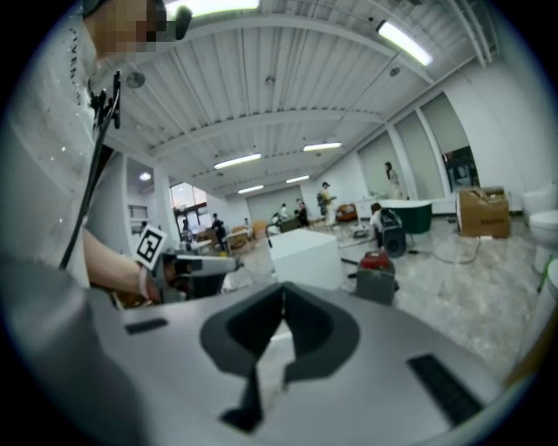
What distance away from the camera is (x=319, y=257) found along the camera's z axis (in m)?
1.30

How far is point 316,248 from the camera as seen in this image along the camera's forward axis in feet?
4.25

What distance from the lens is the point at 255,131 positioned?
8.535ft

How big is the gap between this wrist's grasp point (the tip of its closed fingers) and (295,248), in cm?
130.5

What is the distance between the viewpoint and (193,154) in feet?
8.82

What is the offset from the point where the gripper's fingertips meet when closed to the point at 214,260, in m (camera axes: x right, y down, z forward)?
(-0.104, 0.014, 0.086)

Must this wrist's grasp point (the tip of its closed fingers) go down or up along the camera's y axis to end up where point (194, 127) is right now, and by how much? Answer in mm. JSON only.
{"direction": "up", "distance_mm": 1789}

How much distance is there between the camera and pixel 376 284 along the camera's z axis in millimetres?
758

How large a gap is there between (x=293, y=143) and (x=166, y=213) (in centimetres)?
371.2

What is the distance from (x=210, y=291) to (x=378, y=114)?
183.39 inches

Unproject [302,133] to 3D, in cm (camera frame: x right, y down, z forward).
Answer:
(51.4, -231.0, 314.0)

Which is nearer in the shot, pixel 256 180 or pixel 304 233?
pixel 304 233

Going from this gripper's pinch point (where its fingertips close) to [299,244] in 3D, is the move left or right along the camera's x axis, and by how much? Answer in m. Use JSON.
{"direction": "right", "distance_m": 0.201}

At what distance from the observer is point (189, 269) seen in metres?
0.18

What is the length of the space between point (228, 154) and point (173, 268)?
3.83 metres

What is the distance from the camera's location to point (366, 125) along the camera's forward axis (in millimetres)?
2955

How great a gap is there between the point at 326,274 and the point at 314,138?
12.357 ft

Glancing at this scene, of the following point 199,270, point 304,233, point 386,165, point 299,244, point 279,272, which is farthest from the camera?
point 386,165

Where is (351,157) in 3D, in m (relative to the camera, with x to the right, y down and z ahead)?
(2.710, -2.457, 4.538)

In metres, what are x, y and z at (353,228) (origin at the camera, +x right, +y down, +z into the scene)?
(1.673, 0.218, 2.887)

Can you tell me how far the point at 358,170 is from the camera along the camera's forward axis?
4404 millimetres

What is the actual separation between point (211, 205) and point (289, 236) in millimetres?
4916

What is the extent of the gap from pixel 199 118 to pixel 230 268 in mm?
2740

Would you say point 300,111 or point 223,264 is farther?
point 300,111

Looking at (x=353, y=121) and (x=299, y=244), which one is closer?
(x=299, y=244)

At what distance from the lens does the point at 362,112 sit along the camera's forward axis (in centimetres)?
241.6

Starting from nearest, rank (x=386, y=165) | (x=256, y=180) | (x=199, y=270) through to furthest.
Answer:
1. (x=199, y=270)
2. (x=386, y=165)
3. (x=256, y=180)
